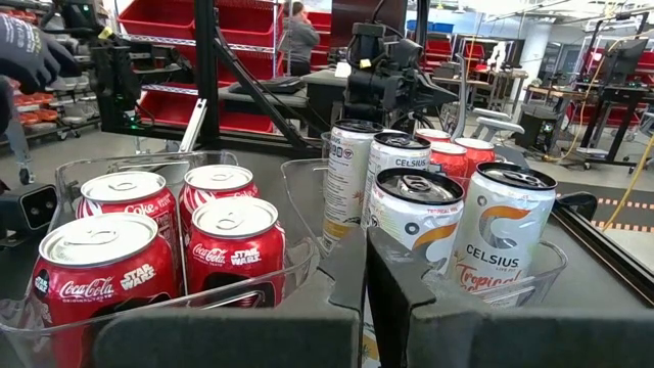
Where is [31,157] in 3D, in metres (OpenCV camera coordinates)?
(-2.815, -0.260, 3.072)

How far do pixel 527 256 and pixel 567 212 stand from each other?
1.519 feet

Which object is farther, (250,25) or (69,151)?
(69,151)

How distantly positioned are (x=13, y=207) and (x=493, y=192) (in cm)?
49.7

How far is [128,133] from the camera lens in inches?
33.21

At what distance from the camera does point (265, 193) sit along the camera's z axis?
60.3 centimetres

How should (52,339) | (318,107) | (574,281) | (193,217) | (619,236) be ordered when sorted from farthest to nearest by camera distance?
(619,236), (318,107), (574,281), (193,217), (52,339)

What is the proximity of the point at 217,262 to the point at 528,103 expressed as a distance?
16.013 ft

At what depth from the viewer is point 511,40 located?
410.7 cm

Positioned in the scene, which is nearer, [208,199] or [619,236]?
[208,199]

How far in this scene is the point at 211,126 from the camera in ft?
2.624

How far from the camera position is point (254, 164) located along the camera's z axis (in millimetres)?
741

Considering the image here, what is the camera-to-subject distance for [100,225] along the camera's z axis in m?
0.193

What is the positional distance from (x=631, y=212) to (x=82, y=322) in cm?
364.2

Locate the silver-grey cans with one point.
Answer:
[495,225]

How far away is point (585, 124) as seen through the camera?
4.061 metres

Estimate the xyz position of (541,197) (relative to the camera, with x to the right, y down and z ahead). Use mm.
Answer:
(151, 9, 235)

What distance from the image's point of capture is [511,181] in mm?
244
